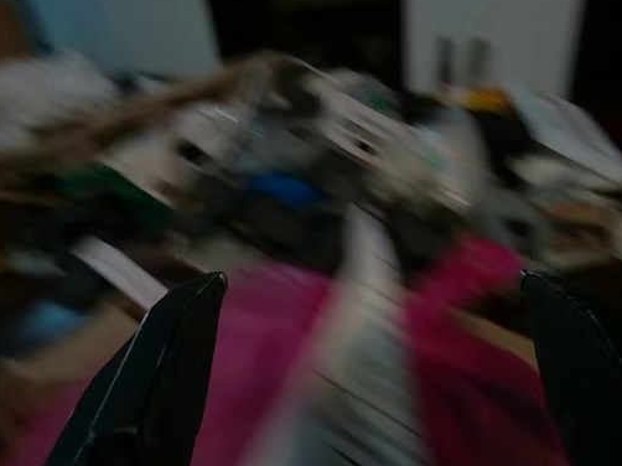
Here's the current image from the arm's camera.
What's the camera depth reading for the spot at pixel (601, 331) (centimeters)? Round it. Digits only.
8
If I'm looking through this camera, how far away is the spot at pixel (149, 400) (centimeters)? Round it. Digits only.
7
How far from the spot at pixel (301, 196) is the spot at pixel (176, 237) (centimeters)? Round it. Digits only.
10
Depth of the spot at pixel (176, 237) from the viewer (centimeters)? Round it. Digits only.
39
